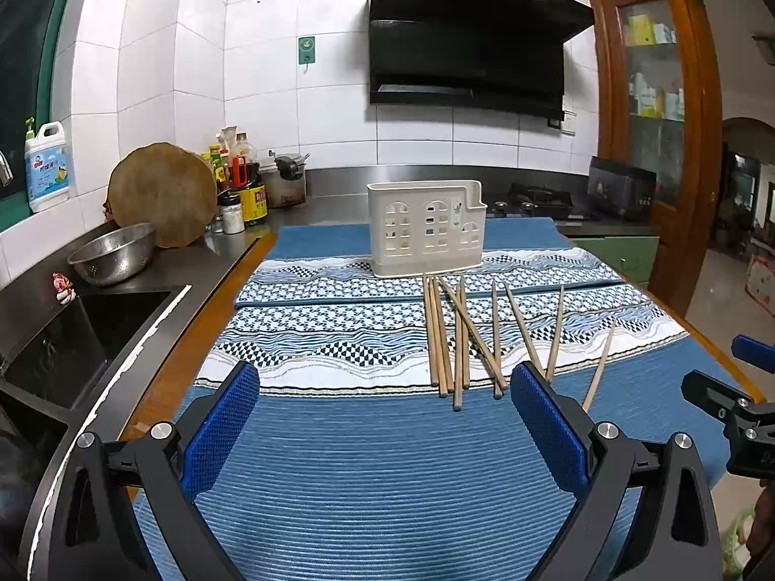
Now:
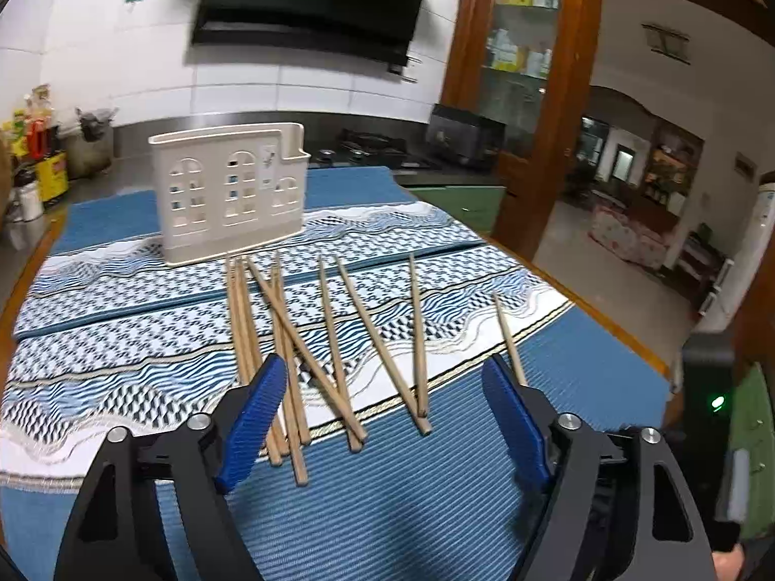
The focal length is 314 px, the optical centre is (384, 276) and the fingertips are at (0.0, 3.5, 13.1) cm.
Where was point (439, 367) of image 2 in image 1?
[567, 361]
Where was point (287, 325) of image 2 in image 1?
[467, 320]
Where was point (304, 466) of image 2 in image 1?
[461, 400]
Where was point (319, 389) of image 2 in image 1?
[481, 360]
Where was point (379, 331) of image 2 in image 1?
[530, 333]
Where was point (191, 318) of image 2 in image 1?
[396, 310]
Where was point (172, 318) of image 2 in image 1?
[381, 309]
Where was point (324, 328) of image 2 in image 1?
[491, 326]
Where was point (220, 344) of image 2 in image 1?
[417, 327]
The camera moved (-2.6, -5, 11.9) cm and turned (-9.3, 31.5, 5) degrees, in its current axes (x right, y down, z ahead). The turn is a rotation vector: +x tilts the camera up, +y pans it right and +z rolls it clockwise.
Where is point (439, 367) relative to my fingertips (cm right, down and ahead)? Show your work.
In image 1: (567, 361)
Lens distortion: too large to triangulate
Depth by eye ≈ 26.0 cm
Right of the camera ≈ 4.8 cm
Down from the camera ≈ 8.0 cm
From the fingertips = (right, down, depth) - fingertips = (4.8, 8.0, 26.0) - (0.0, 3.5, 13.1) = (4.8, 4.5, 12.9) cm
Would closing now pinch that exact spot? no
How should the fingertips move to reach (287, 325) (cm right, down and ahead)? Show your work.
In image 1: (467, 320)
Lens distortion: small
Corrected for the turn = (467, 320) rotated by (9.3, -31.5, -5) degrees = (291, 268)
Shift in y = 268 - 325 = -57 px
Pixels from centre = 268 - 276 = -8 px
Depth = (focal length * move down - pixels from centre * move ahead) / shift = (314 * (-5) - (-8) * 11.9) / (-57) = (-1570 - (-95.2)) / (-57) = -1474.8 / (-57) = 25.9 cm
Right of the camera ≈ -8.3 cm
Down from the camera ≈ 4.3 cm
From the fingertips = (right, down, depth) - fingertips = (-8.3, 4.3, 25.9) - (0.0, 3.5, 13.1) = (-8.3, 0.8, 12.8) cm
Would closing now pinch that exact spot? no
